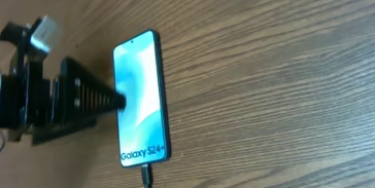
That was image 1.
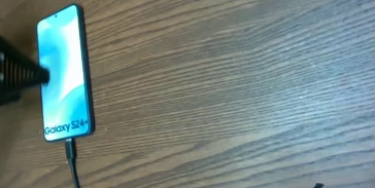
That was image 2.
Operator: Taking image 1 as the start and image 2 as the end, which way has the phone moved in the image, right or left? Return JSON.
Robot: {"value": "left"}
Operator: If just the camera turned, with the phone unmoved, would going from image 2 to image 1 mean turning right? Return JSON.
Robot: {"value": "no"}
